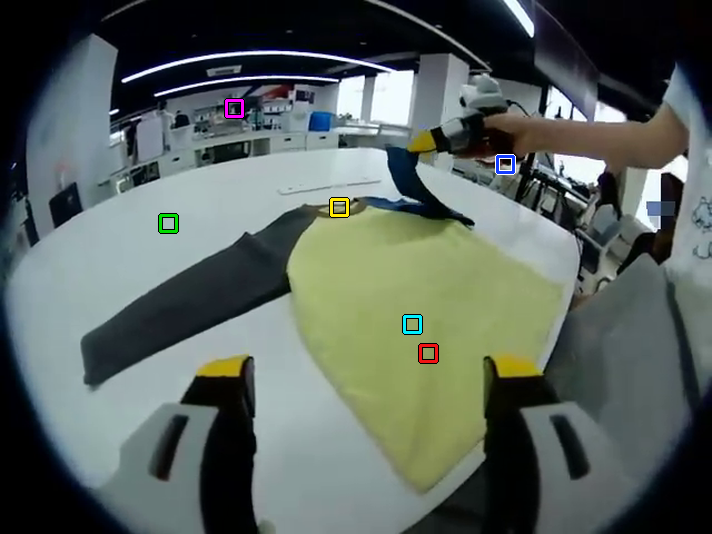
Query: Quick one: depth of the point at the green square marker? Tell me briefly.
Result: It's roughly 14.7 inches from the lens.
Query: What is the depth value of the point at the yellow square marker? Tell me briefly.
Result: It's about 18.0 inches away.
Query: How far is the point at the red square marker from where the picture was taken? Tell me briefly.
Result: Roughly 8.2 inches.
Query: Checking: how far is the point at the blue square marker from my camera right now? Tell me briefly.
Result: It's about 12.6 inches away.
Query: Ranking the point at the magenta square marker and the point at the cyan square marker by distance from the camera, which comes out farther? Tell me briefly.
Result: The point at the magenta square marker, by depth.
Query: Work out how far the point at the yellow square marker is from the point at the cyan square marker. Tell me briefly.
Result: ~11.7 inches
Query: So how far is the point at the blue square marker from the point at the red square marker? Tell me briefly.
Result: My estimate is 12.8 inches.
